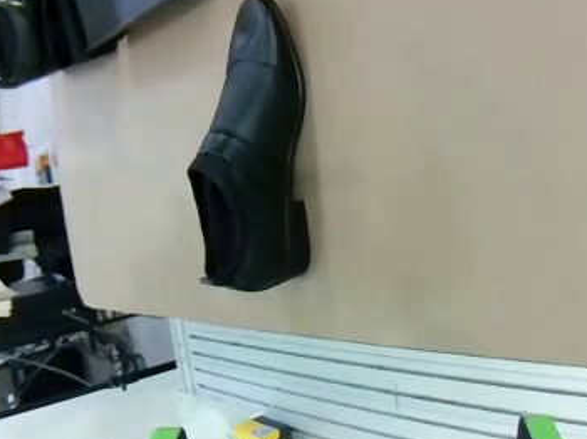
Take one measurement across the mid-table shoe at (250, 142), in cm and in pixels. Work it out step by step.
Actual size ≈ 8.8 cm
Opposite edges: (199, 144), (298, 142)
Apparent size = √((298 - 199)² + (144 - 142)²) = 99 px
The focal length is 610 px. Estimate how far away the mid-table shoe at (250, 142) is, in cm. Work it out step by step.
Distance from the camera = focal length · actual size / apparent size = 610 · 8.8 / 99 = 54.2 cm
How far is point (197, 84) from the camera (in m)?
0.66
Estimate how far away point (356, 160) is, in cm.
51.1
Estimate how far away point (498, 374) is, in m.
0.61
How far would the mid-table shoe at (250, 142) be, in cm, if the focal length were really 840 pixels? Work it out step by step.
Distance from the camera = focal length · actual size / apparent size = 840 · 8.8 / 99 = 74.7 cm
